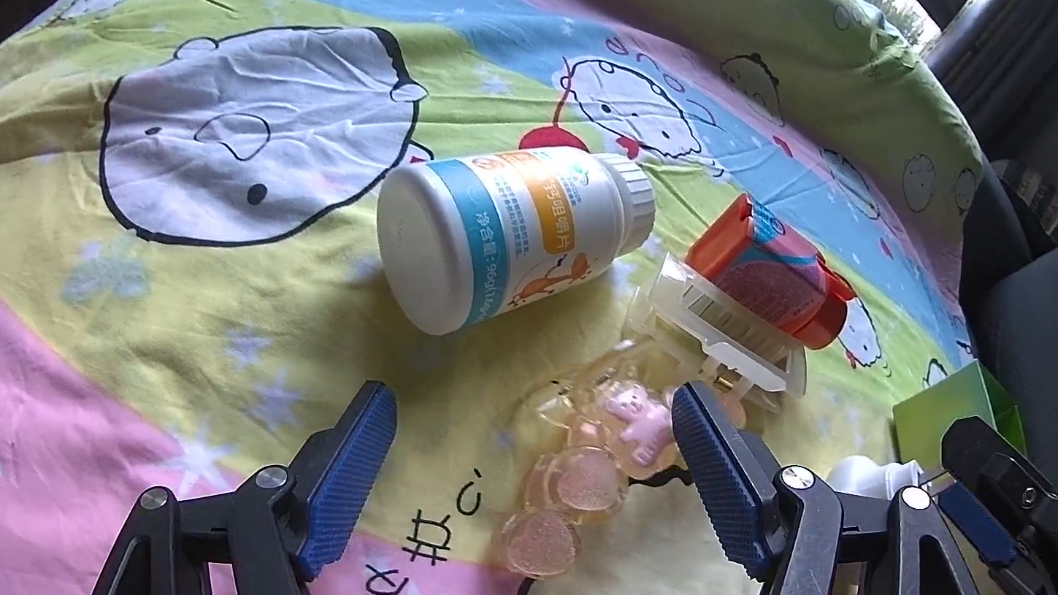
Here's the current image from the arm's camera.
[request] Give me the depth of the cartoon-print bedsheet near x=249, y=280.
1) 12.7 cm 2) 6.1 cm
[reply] 1)
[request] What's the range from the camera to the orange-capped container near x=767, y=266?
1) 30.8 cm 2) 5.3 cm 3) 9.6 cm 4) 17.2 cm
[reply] 4)
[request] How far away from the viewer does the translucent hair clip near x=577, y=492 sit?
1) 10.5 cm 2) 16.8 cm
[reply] 1)
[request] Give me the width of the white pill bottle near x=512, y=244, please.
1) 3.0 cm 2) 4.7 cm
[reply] 2)
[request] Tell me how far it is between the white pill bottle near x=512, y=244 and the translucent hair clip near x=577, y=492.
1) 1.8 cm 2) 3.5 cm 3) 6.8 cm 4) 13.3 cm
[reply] 3)
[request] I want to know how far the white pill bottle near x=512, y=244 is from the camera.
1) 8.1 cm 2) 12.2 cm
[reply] 2)
